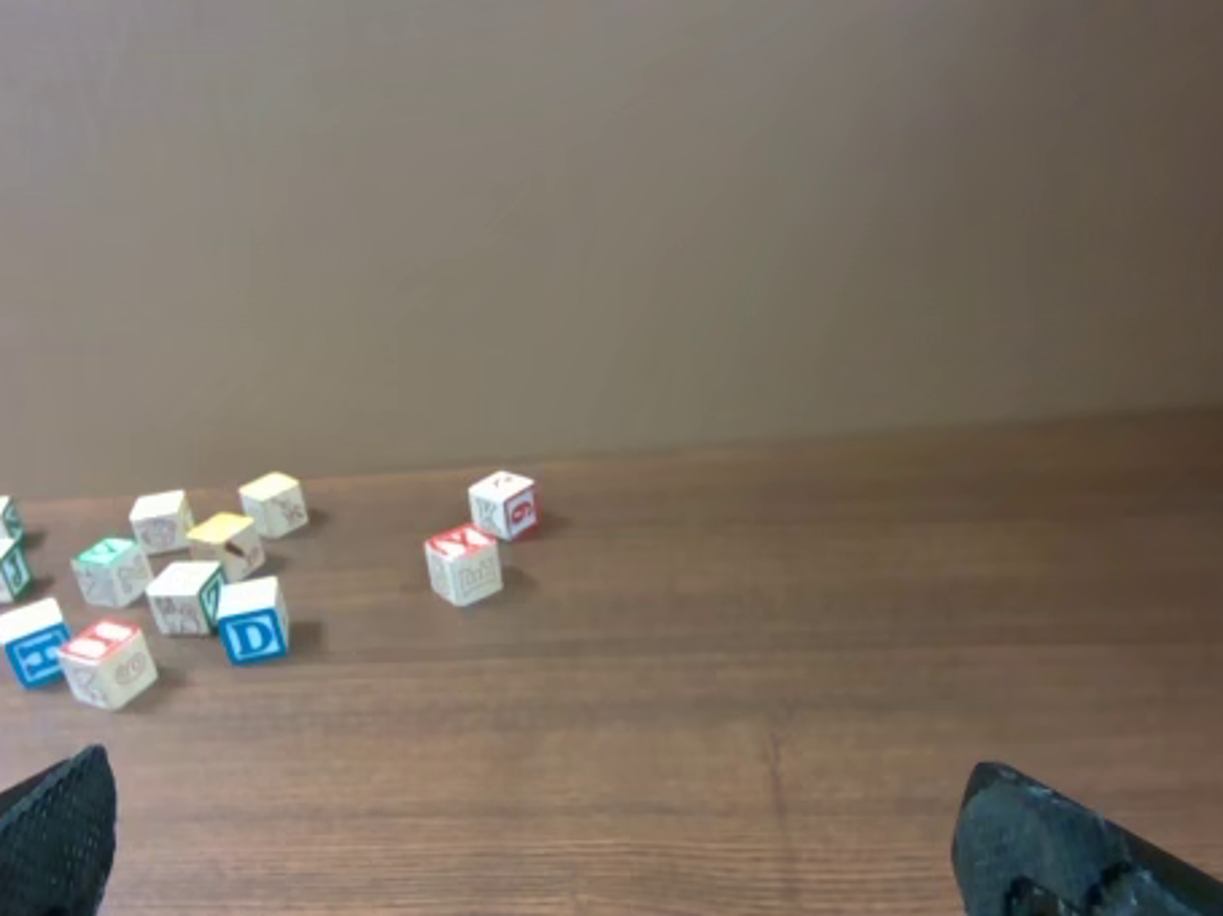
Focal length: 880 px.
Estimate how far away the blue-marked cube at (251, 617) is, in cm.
45.1
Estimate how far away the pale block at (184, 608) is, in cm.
47.0
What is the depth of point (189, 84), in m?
0.539
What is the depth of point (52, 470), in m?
0.663
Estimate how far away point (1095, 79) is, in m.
0.514
